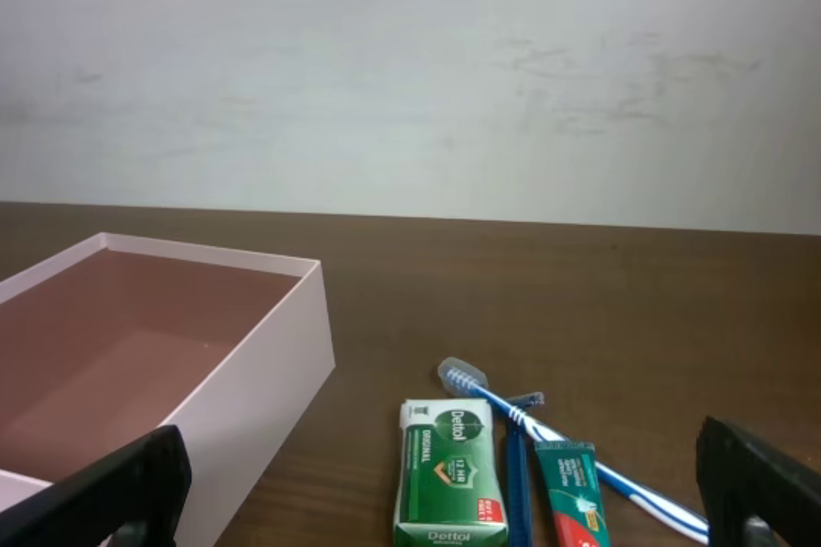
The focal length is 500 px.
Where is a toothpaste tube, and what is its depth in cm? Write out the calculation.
Pixel: (566, 456)
Endpoints: (549, 498), (600, 489)
Apparent span = √((600 − 549)² + (498 − 489)²) = 52 px
True span ≈ 2.7 cm
Depth = focal length × true span / apparent span = 500 × 2.7 / 52 = 26.0 cm
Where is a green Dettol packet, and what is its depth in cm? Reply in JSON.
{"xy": [450, 514], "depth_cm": 23.7}
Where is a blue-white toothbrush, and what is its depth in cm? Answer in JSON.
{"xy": [464, 380], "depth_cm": 33.3}
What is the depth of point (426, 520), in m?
0.235
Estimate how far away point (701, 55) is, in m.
0.510
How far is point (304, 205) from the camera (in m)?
0.654
